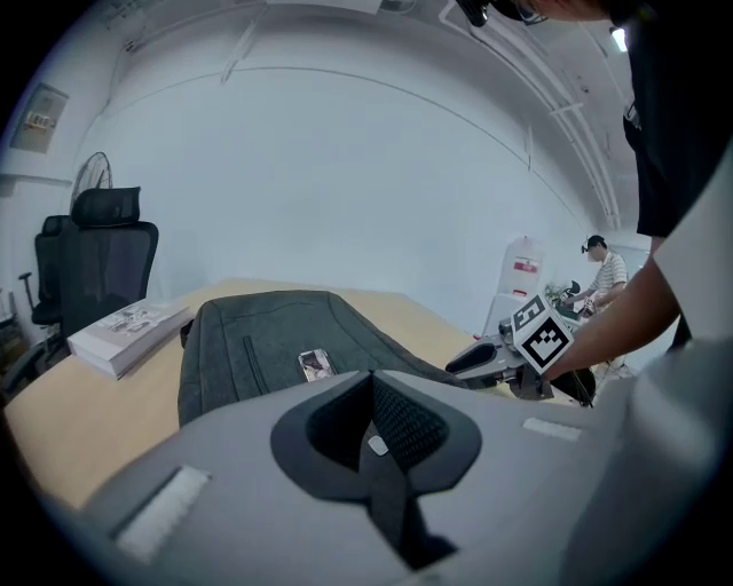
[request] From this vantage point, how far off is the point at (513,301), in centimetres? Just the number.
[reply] 105.0
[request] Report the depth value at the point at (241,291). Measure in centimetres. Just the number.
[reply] 59.4
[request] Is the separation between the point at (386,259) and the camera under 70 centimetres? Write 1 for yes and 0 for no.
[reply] 0
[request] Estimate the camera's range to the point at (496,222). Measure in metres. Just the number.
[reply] 1.083
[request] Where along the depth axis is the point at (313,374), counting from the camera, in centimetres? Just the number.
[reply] 20.7
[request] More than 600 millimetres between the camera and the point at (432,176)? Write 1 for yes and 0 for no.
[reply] 1
